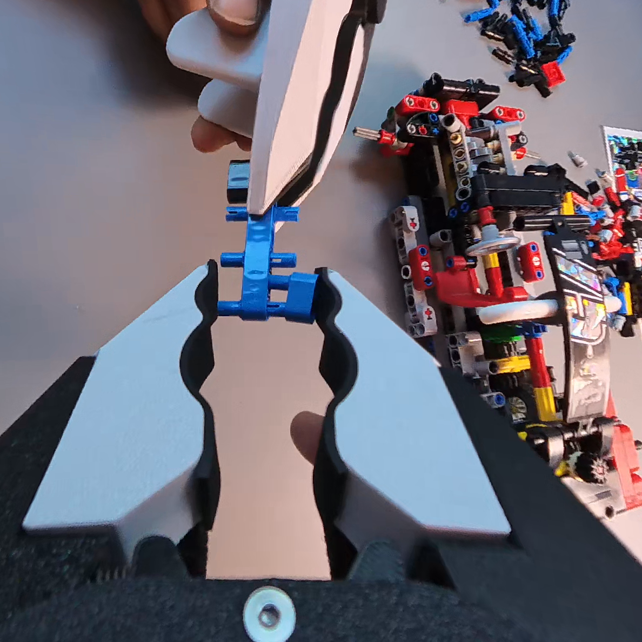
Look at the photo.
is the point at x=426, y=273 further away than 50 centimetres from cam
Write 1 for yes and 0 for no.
0
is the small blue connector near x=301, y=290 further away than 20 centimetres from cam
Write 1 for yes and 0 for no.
0
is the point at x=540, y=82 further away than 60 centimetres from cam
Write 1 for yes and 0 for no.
0
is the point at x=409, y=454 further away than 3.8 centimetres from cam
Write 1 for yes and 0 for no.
1
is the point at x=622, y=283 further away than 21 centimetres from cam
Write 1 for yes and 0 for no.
1
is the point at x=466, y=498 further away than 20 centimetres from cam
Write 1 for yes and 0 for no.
0
